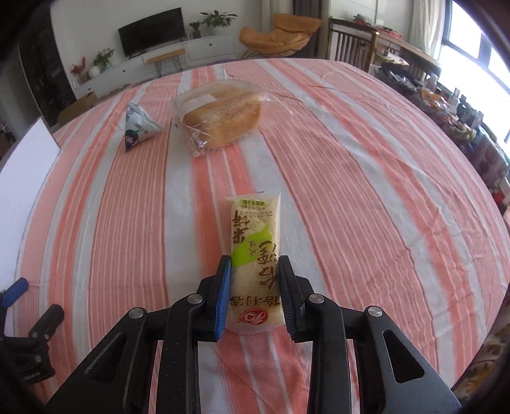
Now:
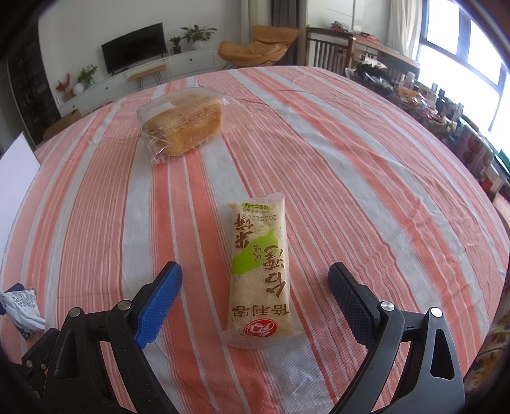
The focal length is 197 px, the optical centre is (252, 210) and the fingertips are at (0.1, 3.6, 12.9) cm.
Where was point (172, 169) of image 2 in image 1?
[212, 163]
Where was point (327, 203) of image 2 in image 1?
[360, 207]
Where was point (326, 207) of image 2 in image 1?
[360, 211]
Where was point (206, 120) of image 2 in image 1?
[246, 115]
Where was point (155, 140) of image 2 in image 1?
[197, 133]
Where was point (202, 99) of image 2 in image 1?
[243, 94]
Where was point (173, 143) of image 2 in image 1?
[214, 137]
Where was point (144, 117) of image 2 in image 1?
[184, 109]
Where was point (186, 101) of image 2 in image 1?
[227, 95]
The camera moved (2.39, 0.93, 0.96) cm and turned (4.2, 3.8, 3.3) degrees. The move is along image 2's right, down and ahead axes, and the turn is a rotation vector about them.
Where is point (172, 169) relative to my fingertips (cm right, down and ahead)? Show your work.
Same point in image 1: (212, 163)
Lens distortion: too large to triangulate
Depth: about 17.7 cm
Right of the camera: about -7.7 cm
Down from the camera: about -4.0 cm
Offset = (right, down, depth) - fingertips = (-7.7, -4.0, 17.7) - (0.1, 3.6, 12.9) = (-7.8, -7.6, 4.8) cm
Between the fingers? no
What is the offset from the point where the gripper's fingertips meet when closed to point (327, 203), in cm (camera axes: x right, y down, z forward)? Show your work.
Same point in image 1: (360, 207)
Lens distortion: too large to triangulate
Depth: about 14.8 cm
Right of the camera: about 5.9 cm
Down from the camera: about -0.6 cm
Offset = (right, down, depth) - fingertips = (5.9, -0.6, 14.8) - (0.1, 3.6, 12.9) = (5.8, -4.2, 1.9) cm
Between the fingers? no
